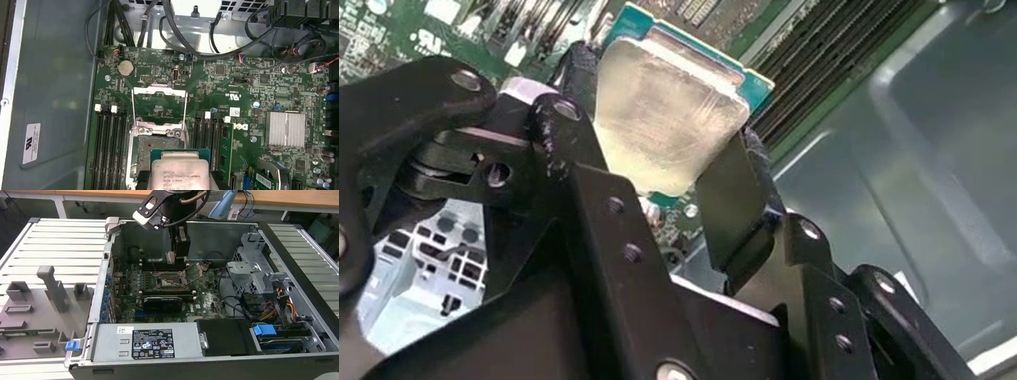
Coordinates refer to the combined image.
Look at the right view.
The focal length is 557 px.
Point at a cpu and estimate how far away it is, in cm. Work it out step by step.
Location: (666, 116)
Endpoints: (597, 72), (723, 147)
Apparent span = √((723 − 597)² + (147 − 72)²) = 147 px
Real span ≈ 4.1 cm
Distance from the camera = focal length × real span / apparent span = 557 × 4.1 / 147 = 15.5 cm
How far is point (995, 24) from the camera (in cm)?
22.3
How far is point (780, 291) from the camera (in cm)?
10.2
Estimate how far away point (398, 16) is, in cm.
25.5
